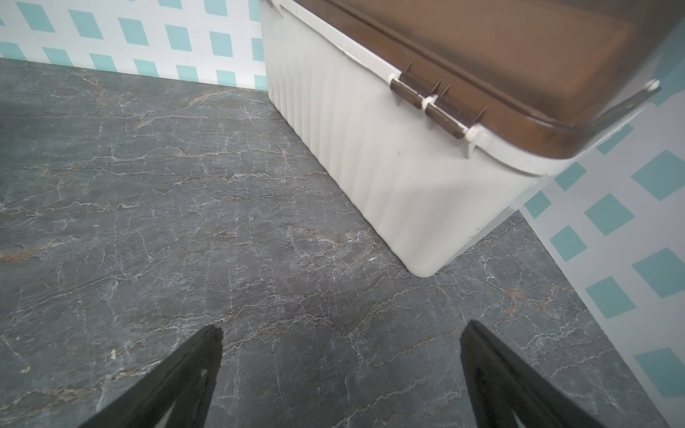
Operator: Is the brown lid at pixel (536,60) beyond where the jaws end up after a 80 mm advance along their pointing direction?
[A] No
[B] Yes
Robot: A
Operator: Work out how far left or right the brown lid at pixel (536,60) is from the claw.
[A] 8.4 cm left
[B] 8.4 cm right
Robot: B
